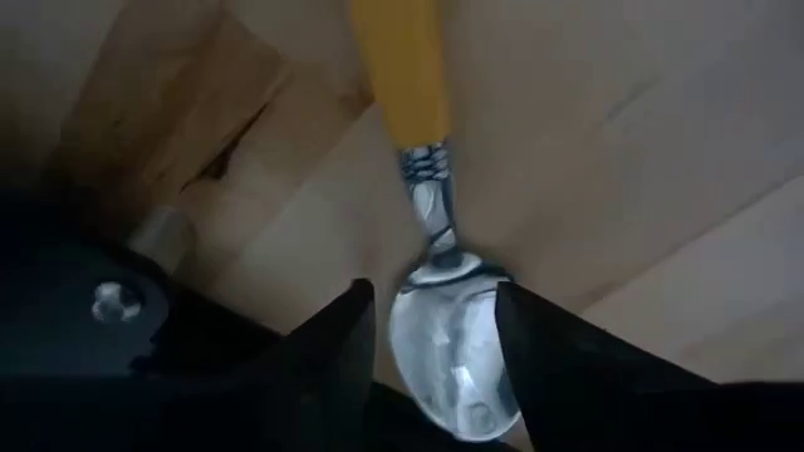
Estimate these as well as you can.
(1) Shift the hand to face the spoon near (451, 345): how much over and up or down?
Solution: right 0.4 centimeters, then down 1.7 centimeters
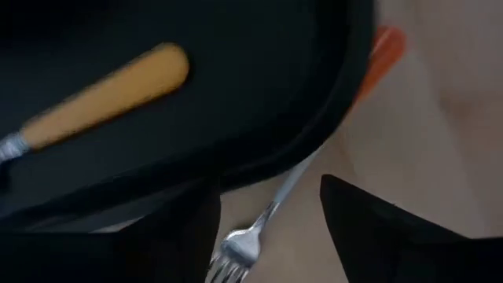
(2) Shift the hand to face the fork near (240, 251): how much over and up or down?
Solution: left 1.8 centimeters, then down 5.1 centimeters
